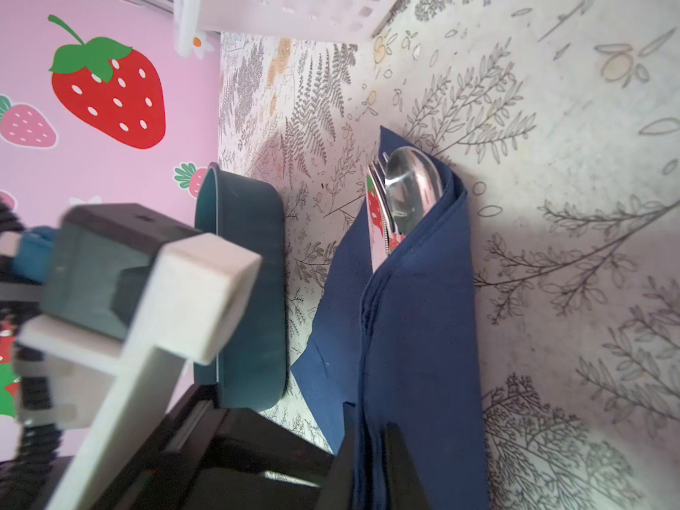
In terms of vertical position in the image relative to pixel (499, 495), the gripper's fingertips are further up.
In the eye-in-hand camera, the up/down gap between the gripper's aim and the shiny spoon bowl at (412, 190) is 2.0 inches up.
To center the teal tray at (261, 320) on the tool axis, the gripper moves 3.9 inches left and 3.2 inches down.
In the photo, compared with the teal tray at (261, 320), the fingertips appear lower.
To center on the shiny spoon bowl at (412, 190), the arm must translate right.
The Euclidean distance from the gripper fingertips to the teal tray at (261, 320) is 8.5 inches.
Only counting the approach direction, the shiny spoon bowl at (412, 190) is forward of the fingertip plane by 3.6 inches.
